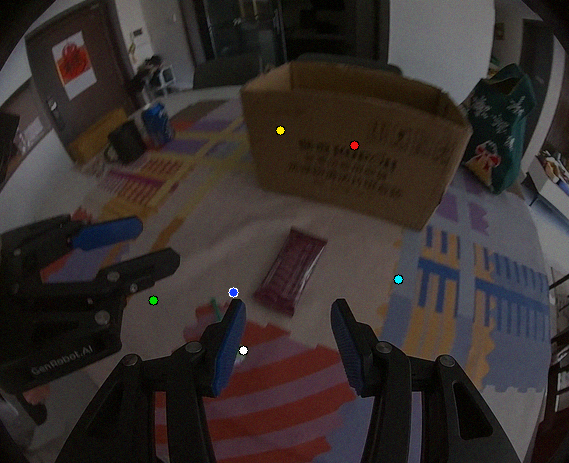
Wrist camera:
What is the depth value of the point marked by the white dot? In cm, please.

18.7 centimetres.

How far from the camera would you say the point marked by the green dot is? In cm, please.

22.9 centimetres.

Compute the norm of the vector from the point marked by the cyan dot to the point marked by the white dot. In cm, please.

17.7 centimetres.

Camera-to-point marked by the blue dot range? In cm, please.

23.0 centimetres.

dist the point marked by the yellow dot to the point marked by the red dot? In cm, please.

7.9 centimetres.

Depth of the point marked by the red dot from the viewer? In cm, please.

20.1 centimetres.

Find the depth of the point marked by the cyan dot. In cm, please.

21.8 centimetres.

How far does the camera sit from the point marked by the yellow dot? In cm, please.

22.4 centimetres.

